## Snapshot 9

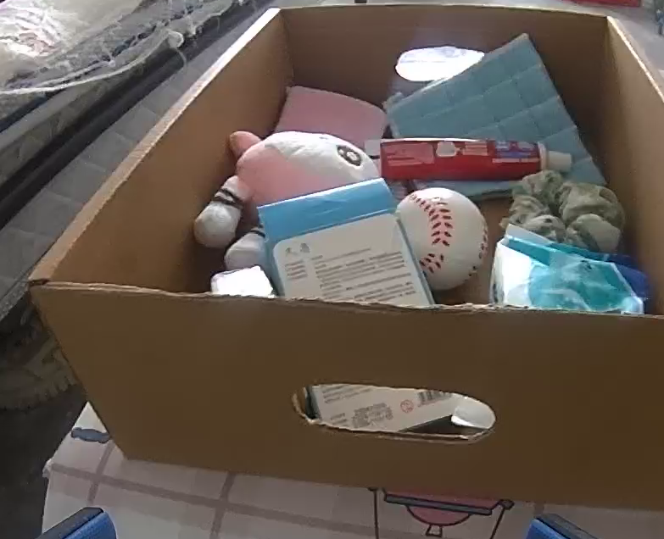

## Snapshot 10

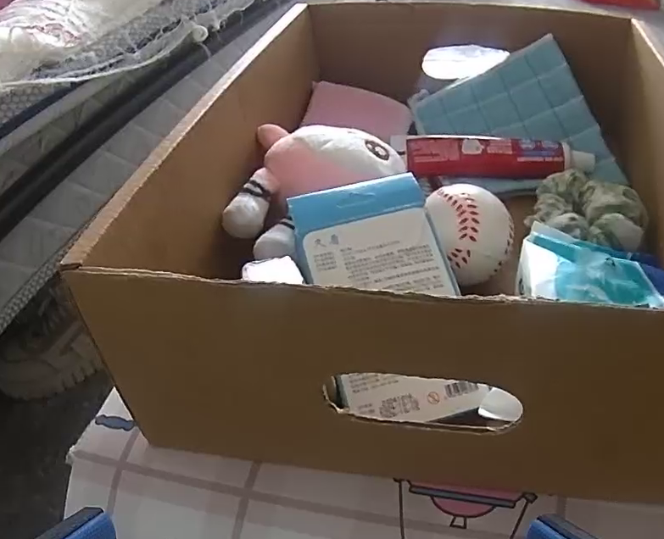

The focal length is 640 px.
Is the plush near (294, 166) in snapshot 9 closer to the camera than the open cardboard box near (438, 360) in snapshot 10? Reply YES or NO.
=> NO
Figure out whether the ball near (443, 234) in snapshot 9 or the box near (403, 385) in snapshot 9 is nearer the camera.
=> The box
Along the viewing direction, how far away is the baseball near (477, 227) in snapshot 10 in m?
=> About 0.327 meters
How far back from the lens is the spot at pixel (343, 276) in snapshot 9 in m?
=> About 0.296 meters
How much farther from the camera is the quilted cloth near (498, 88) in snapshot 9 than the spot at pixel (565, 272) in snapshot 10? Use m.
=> 0.189 meters
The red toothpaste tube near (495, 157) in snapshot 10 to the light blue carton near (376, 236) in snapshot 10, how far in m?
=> About 0.168 meters
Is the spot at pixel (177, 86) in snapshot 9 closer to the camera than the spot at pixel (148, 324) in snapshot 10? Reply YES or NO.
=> NO
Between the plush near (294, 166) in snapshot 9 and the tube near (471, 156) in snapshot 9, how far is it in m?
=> About 0.143 meters
